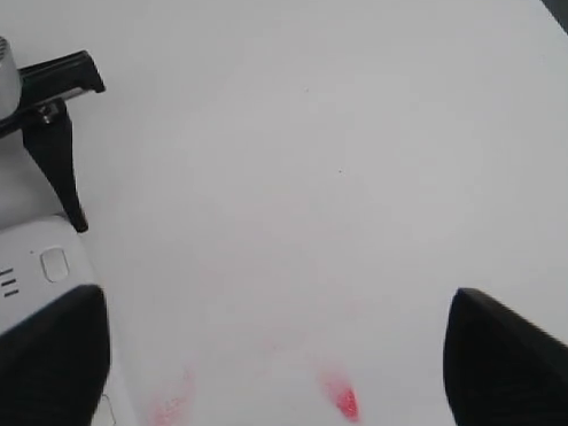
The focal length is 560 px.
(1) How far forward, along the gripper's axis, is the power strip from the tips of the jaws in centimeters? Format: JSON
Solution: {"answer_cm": 17.8}
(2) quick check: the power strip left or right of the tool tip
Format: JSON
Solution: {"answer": "left"}
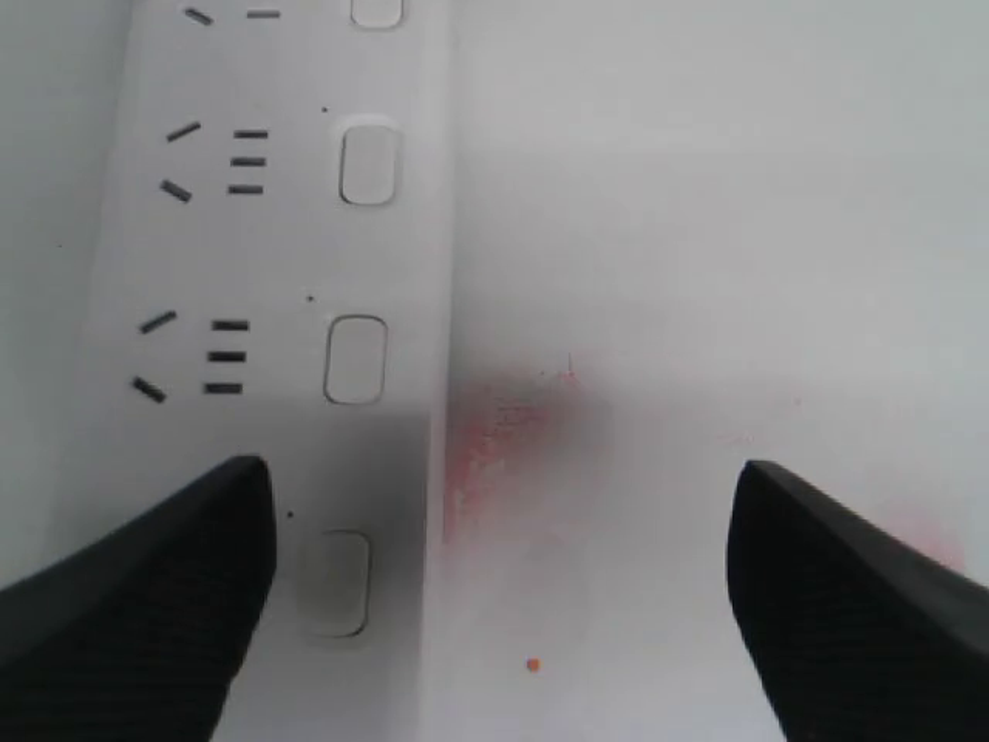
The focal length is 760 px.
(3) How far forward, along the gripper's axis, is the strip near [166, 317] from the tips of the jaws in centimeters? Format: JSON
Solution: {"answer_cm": 4.5}
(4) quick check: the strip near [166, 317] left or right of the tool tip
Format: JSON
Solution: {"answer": "left"}
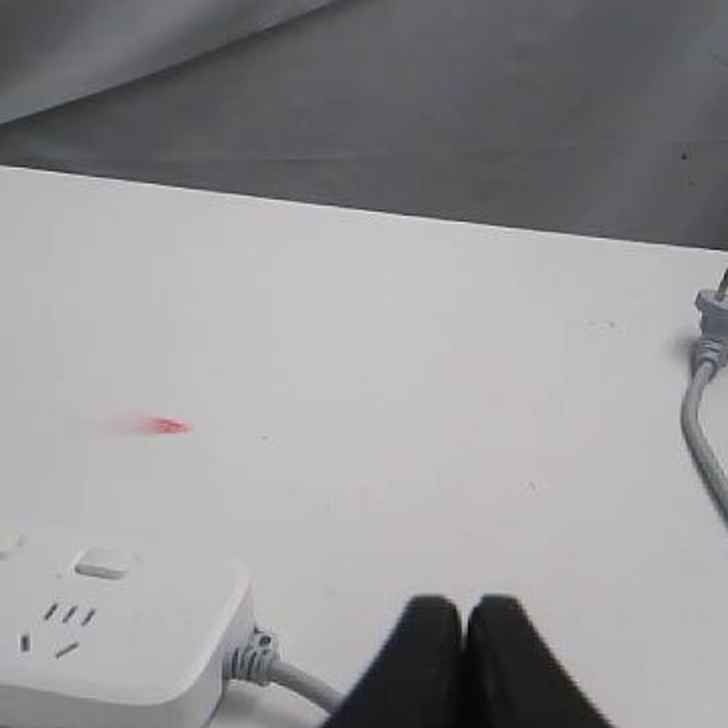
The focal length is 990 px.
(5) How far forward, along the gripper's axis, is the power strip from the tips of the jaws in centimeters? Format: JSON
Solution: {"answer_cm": 16.8}
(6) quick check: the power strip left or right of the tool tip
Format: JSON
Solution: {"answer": "left"}
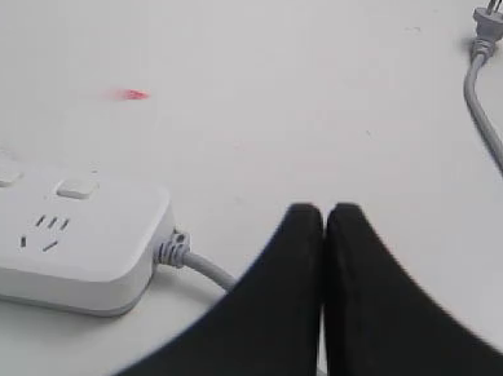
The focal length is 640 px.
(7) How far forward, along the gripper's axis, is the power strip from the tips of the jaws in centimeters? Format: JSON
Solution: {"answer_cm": 16.1}
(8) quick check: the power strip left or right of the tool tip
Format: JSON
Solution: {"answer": "left"}
